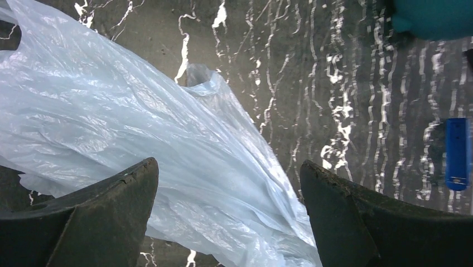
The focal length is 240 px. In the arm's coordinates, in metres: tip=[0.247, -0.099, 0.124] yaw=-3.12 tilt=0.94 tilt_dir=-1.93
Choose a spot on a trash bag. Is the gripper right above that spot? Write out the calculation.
Trash bag: at (97, 114)
Going straight down, the gripper lands at: (184, 151)
Gap right in the image ≈ -0.073 m
Gap up in the image ≈ 0.035 m
Image right, in the arm's axes = (cos(yaw), sin(yaw)) = (cos(-3.12), sin(-3.12)) = (-1.000, -0.022)
Image up, in the arm's axes = (-sin(yaw), cos(yaw)) = (0.022, -1.000)
Move = gap right × image right + gap up × image up = -0.073 × (-1.000, -0.022) + 0.035 × (0.022, -1.000) = (0.074, -0.033) m
Target = tip + move = (0.247, -0.099) + (0.074, -0.033) = (0.321, -0.132) m
Distance to move = √(0.074² + (-0.033)²) = 0.081 m
Lined up (within 0.02 m)? 0.081 ≥ 0.02, so no
